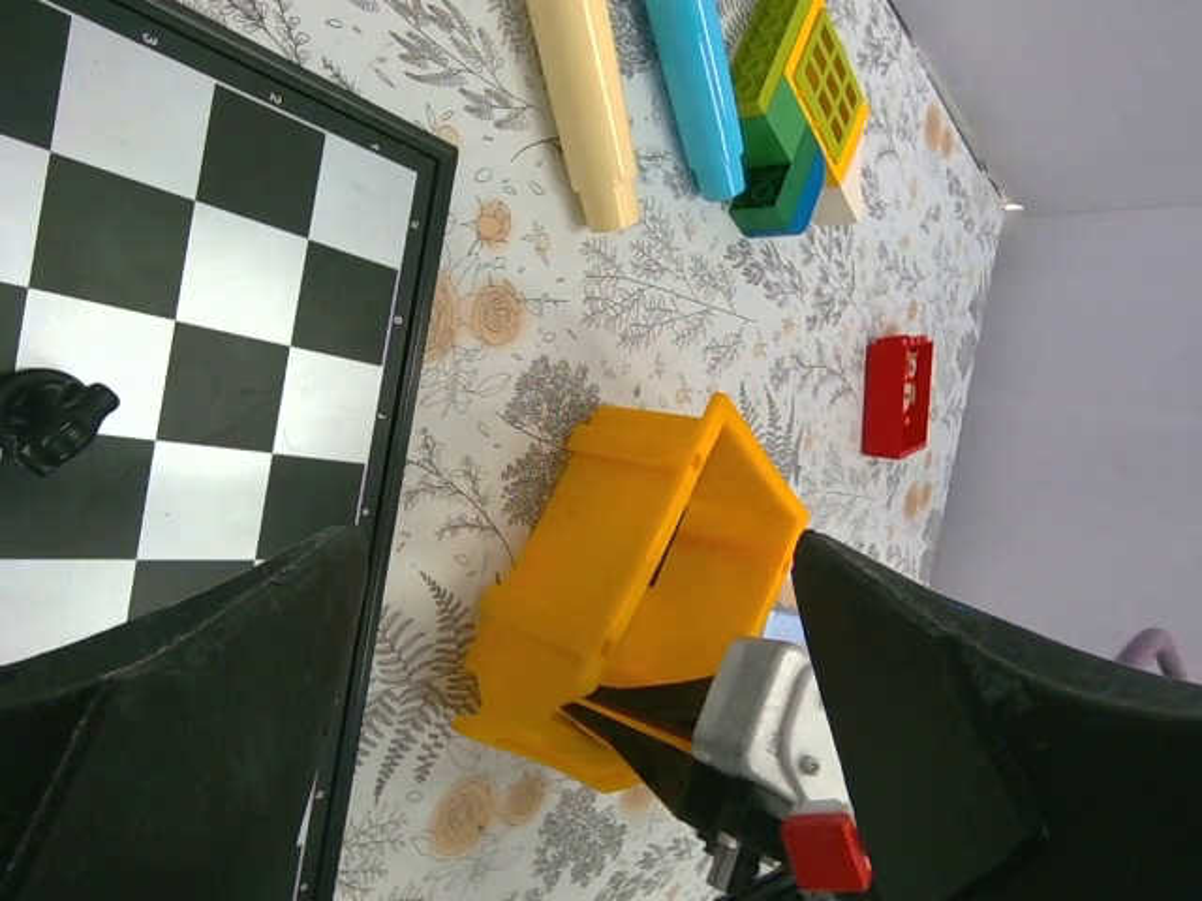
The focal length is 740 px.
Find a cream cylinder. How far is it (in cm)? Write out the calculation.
Position in the image: (573, 36)
Edges: (555, 119), (624, 103)
Size in pixels = √((624 − 555)² + (119 − 103)²) = 71 px
Actual size ≈ 3.1 cm
Depth = focal length × actual size / size in pixels = 740 × 3.1 / 71 = 32.3 cm
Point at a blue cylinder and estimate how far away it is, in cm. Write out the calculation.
Position in the image: (695, 57)
Edges: (670, 103), (733, 91)
Size in pixels = √((733 − 670)² + (103 − 91)²) = 64 px
Actual size ≈ 3.2 cm
Depth = focal length × actual size / size in pixels = 740 × 3.2 / 64 = 37.0 cm
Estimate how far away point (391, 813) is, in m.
0.322
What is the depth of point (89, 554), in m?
0.205
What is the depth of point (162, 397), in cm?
21.4
